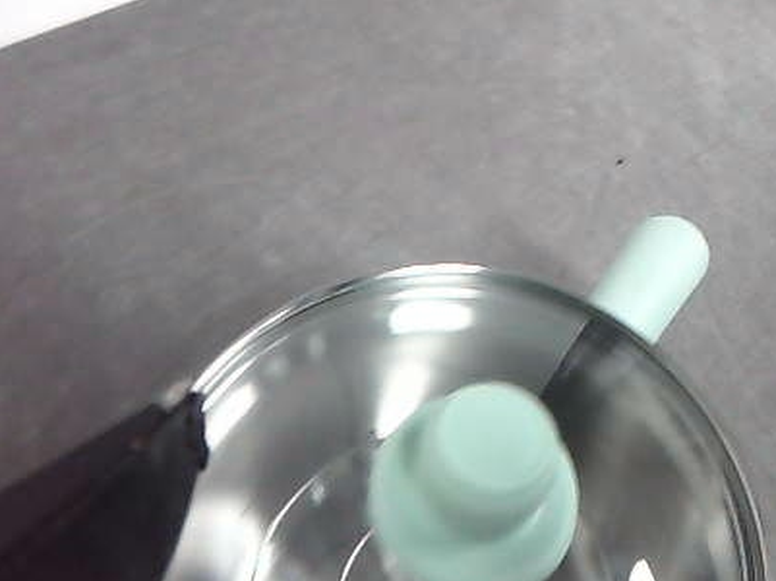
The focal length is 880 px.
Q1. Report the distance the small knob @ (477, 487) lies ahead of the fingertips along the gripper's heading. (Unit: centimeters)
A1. 5.0 centimetres

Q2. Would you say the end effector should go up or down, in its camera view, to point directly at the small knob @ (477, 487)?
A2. Down

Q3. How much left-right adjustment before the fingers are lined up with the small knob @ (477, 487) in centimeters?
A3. Left by 0.7 centimetres

